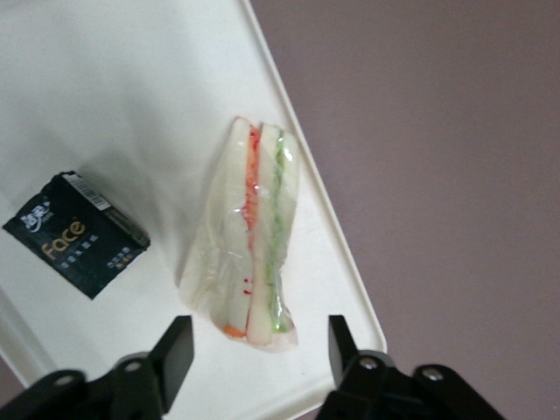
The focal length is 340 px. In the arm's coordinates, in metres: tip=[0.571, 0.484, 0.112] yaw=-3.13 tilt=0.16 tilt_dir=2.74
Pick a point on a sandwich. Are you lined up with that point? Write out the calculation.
Sandwich: pixel (255, 254)
Going straight down, the gripper lands at: (256, 289)
Offset right in the image ≈ 0.000 m
Offset up in the image ≈ 0.016 m
Image right, in the arm's axes = (cos(yaw), sin(yaw)) = (cos(-3.13), sin(-3.13)) = (-1.000, -0.012)
Image up, in the arm's axes = (-sin(yaw), cos(yaw)) = (0.012, -1.000)
Move = offset right * image right + offset up * image up = 0.000 * (-1.000, -0.012) + 0.016 * (0.012, -1.000) = (0.000, -0.016) m
Goal = tip + move = (0.571, 0.484) + (0.000, -0.016) = (0.571, 0.468) m
Distance to move = sqrt(0.000^2 + (-0.016)^2) = 0.016 m
Lined up (within 0.02 m)? 0.016 < 0.02, so yes
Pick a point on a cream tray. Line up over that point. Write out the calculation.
Cream tray: pixel (132, 97)
Going straight down, the gripper lands at: (256, 289)
Offset right in the image ≈ -0.079 m
Offset up in the image ≈ 0.116 m
Image right, in the arm's axes = (cos(yaw), sin(yaw)) = (cos(-3.13), sin(-3.13)) = (-1.000, -0.012)
Image up, in the arm's axes = (-sin(yaw), cos(yaw)) = (0.012, -1.000)
Move = offset right * image right + offset up * image up = -0.079 * (-1.000, -0.012) + 0.116 * (0.012, -1.000) = (0.080, -0.115) m
Goal = tip + move = (0.571, 0.484) + (0.080, -0.115) = (0.651, 0.369) m
Distance to move = sqrt(0.080^2 + (-0.115)^2) = 0.140 m
Lined up before moving (within 0.02 m)? 0.140 >= 0.02, so no
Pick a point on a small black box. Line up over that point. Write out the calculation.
Small black box: pixel (77, 231)
Going straight down, the gripper lands at: (256, 289)
Offset right in the image ≈ -0.114 m
Offset up in the image ≈ 0.029 m
Image right, in the arm's axes = (cos(yaw), sin(yaw)) = (cos(-3.13), sin(-3.13)) = (-1.000, -0.012)
Image up, in the arm's axes = (-sin(yaw), cos(yaw)) = (0.012, -1.000)
Move = offset right * image right + offset up * image up = -0.114 * (-1.000, -0.012) + 0.029 * (0.012, -1.000) = (0.114, -0.028) m
Goal = tip + move = (0.571, 0.484) + (0.114, -0.028) = (0.685, 0.456) m
Distance to move = sqrt(0.114^2 + (-0.028)^2) = 0.117 m
Lined up before moving (within 0.02 m)? 0.117 >= 0.02, so no
